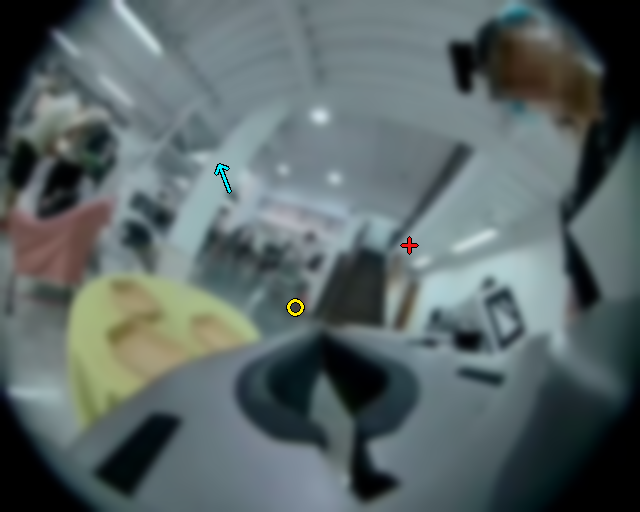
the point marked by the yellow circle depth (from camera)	2.51 metres
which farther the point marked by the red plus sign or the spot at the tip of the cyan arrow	the point marked by the red plus sign
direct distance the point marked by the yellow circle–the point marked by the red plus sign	3.17 metres
